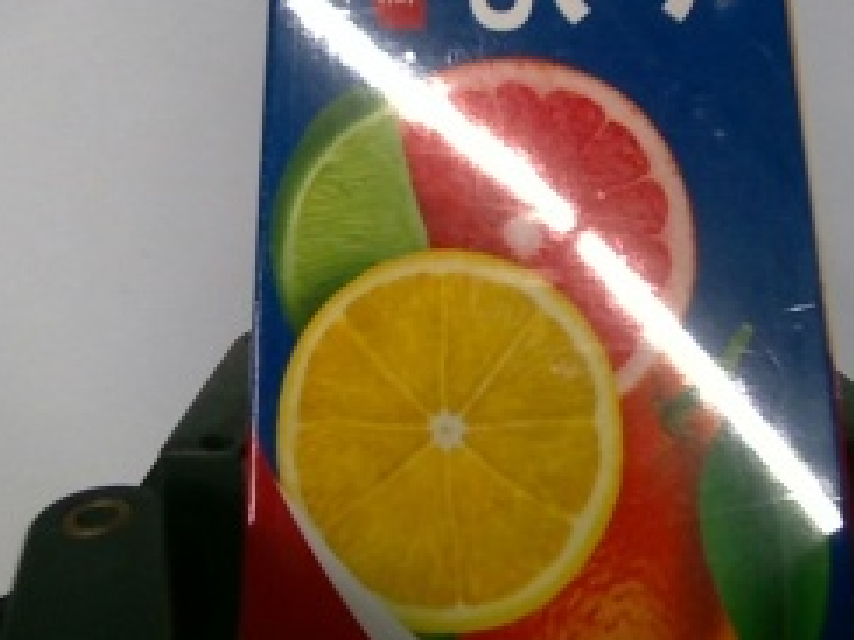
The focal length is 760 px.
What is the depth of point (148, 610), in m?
0.056
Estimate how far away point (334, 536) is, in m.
0.066
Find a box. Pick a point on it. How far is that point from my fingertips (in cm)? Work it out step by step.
Where the fingertips would meet: pixel (499, 358), depth ≈ 11.2 cm
Box: pixel (551, 550), depth ≈ 6.4 cm
Forward = object depth - fingertip depth = 6.4 - 11.2 = -4.8 cm
Right of the fingertips ≈ 0.1 cm
Down from the fingertips ≈ 1.4 cm
Straight-line distance = √(forward² + right² + down²) = √((-4.8)² + 0.1² + 1.4²) = 5.0 cm
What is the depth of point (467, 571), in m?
0.064
